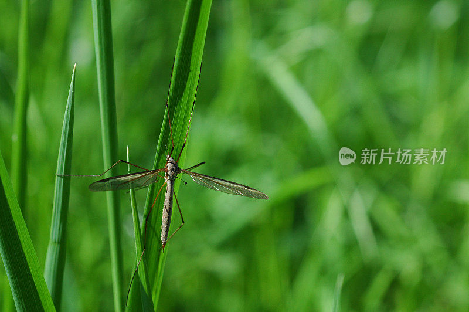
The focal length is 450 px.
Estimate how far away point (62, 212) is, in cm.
10.0
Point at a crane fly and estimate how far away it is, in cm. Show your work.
Position in the image: (169, 183)
Edges: (90, 190), (264, 193)
Size in the image = sqrt((264 - 90)**2 + (193 - 190)**2) = 174 px
Actual size ~ 4.5 cm
Distance = focal length * actual size / size in the image = 450 * 4.5 / 174 = 11.6 cm
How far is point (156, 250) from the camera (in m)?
0.10
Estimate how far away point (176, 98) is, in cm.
10.1
